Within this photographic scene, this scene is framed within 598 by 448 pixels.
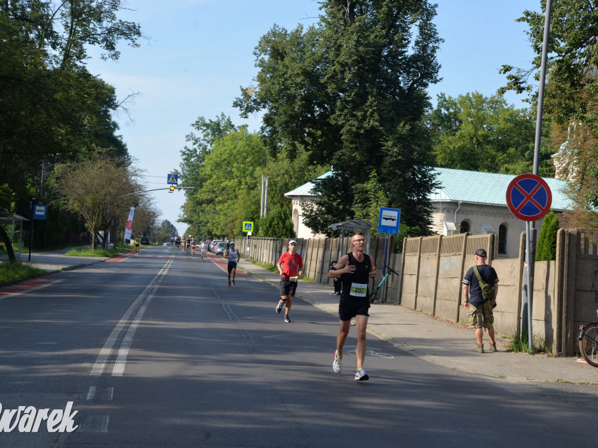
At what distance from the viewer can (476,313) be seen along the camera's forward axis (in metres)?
12.0

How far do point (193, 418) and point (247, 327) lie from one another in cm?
751

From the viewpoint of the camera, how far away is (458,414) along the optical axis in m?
6.95

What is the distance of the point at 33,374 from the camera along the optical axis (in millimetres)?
7799

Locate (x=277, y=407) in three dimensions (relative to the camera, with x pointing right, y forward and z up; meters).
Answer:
(-0.22, 6.74, -1.86)

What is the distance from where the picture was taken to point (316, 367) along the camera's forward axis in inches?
369

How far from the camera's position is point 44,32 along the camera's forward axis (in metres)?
26.8

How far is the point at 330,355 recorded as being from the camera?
34.8ft

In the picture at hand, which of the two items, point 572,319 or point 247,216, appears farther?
point 247,216

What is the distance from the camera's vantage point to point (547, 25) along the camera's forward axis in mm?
13654

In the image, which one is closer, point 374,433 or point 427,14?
point 374,433

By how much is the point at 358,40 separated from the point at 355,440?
1179 inches

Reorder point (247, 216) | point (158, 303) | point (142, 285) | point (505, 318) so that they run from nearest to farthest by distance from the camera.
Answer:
point (505, 318) < point (158, 303) < point (142, 285) < point (247, 216)

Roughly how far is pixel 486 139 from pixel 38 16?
2425 inches

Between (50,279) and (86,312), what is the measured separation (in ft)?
42.3

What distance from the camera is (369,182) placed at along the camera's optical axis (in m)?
32.3

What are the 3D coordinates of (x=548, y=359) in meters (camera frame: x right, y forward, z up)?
(4.28, 11.36, -2.32)

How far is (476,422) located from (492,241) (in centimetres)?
888

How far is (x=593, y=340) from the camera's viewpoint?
1073cm

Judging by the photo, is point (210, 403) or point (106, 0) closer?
point (210, 403)

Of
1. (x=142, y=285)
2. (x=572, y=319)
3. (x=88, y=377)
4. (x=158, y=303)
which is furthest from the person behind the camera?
(x=142, y=285)

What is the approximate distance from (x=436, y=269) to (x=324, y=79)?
1799 cm

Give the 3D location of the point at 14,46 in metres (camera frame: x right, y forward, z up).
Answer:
(-8.65, 20.33, 5.38)
